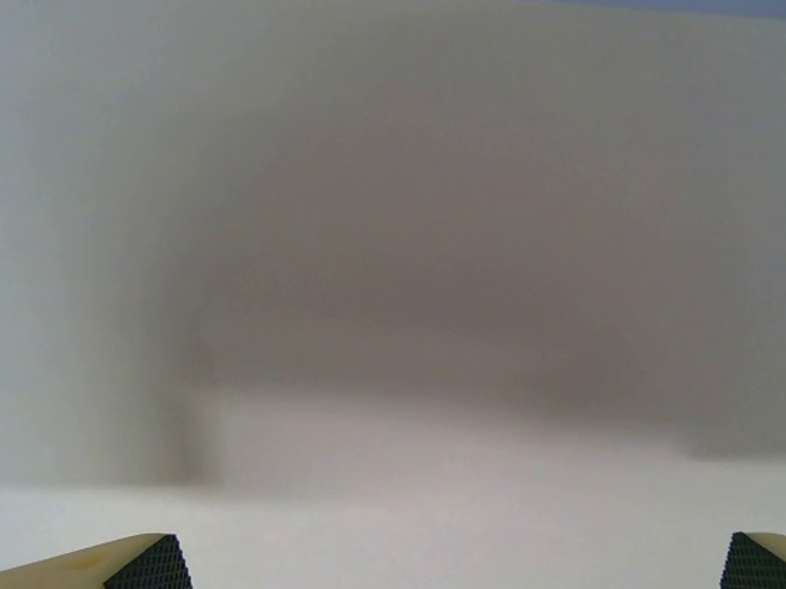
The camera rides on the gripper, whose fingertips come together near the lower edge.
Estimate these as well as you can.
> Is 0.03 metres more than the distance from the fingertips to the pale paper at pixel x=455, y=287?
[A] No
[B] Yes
[A]
